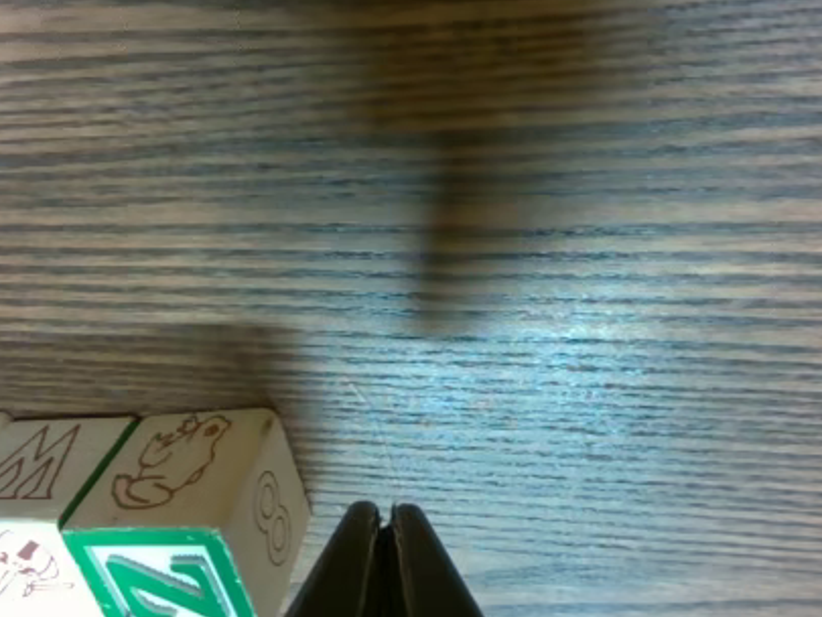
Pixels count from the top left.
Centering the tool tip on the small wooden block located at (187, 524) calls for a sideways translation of 3 centimetres left.
